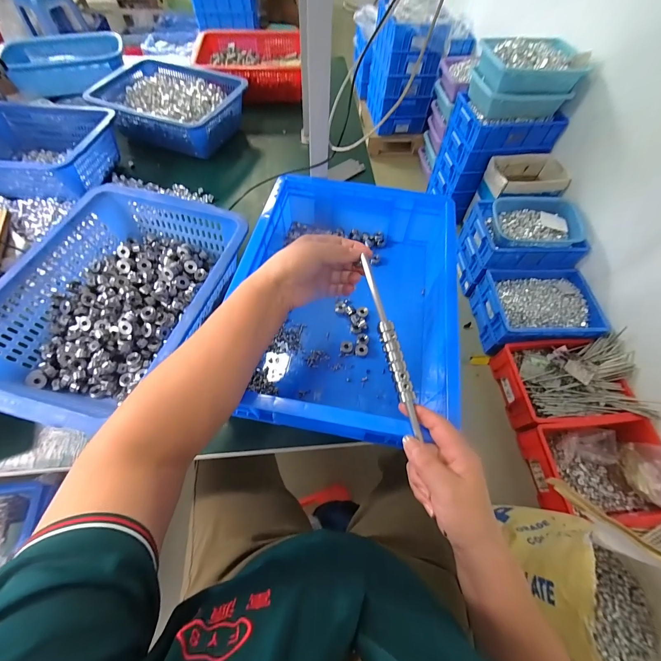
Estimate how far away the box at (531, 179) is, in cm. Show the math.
Edges: (481, 182), (570, 179)
Real size ≈ 42.2 cm
Size in pixels = √((570 − 481)² + (182 − 179)²) = 89 px
Focal length ≈ 310 px
Depth = focal length × real size ÷ size in pixels = 310 × 42.2 ÷ 89 = 147.0 cm
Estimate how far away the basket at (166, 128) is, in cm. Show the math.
Edges: (88, 88), (240, 126)
Real size ≈ 37.7 cm
Size in pixels = √((240 − 88)² + (126 − 88)²) = 157 px
Depth = focal length × real size ÷ size in pixels = 310 × 37.7 ÷ 157 = 74.4 cm
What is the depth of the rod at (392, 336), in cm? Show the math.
Edges: (363, 254), (420, 441)
Real size ≈ 21.4 cm
Size in pixels = √((420 − 363)² + (441 − 254)²) = 195 px
Depth = focal length × real size ÷ size in pixels = 310 × 21.4 ÷ 195 = 34.0 cm
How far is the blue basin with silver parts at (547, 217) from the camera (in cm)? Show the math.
Edges: (491, 223), (585, 223)
Real size ≈ 40.5 cm
Size in pixels = 585 − 491 = 94 px
Depth = focal length × real size ÷ size in pixels = 310 × 40.5 ÷ 94 = 133.6 cm
